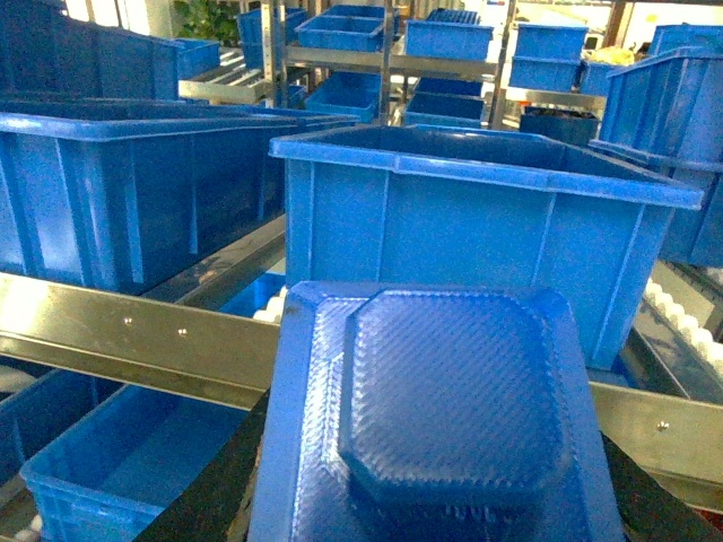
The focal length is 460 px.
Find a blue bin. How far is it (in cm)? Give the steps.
Location: (367, 460)
Edge pixels: (268, 412), (594, 412)
Span in pixels = 594 - 268 = 326 px
Actual span: about 4.7 cm
Distance = focal length * actual span / span in pixels = 460 * 4.7 / 326 = 6.6 cm
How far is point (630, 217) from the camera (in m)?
0.355
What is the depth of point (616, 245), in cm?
36.9
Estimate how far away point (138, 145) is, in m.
0.417
